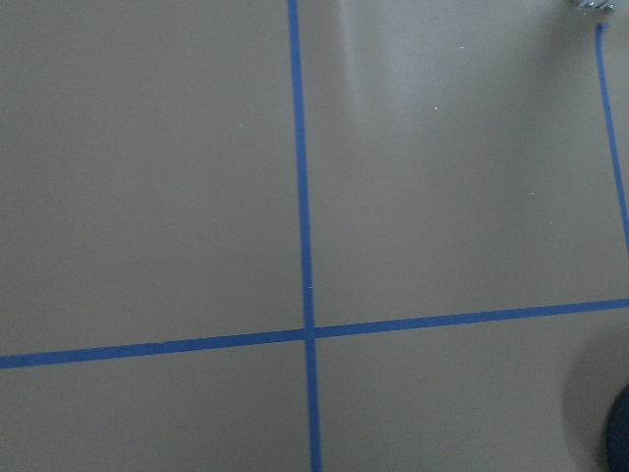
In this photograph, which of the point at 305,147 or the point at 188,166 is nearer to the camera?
the point at 188,166

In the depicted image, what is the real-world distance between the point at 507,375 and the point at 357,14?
41.6 centimetres

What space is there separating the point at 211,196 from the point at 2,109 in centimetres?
19.1

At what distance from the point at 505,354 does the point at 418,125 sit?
0.856 feet

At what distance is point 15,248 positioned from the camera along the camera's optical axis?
0.380 meters

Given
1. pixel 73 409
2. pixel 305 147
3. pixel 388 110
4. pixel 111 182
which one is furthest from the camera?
pixel 388 110

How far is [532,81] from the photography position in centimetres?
53.9

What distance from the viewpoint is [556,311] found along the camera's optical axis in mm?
506

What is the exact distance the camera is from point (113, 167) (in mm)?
408

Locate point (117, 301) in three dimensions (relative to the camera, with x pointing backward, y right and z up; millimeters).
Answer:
(-394, -170, -55)

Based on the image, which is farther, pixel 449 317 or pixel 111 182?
pixel 449 317

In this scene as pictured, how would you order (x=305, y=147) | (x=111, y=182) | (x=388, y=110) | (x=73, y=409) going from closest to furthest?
(x=73, y=409)
(x=111, y=182)
(x=305, y=147)
(x=388, y=110)

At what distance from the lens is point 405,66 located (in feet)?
1.634

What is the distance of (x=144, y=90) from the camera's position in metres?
0.424

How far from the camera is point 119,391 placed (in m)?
0.385

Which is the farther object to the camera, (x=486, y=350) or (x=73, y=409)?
(x=486, y=350)

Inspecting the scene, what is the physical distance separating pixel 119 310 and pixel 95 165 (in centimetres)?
13.0

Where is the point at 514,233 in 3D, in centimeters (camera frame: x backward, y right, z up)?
(-50.5, 22.1, 0.5)

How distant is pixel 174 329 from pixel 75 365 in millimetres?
83

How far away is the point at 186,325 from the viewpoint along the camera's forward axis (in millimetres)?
406

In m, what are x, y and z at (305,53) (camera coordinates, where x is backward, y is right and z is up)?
(-0.470, -0.010, 0.190)

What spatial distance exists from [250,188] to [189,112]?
9.1cm

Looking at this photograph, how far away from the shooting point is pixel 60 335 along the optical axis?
38.0 centimetres
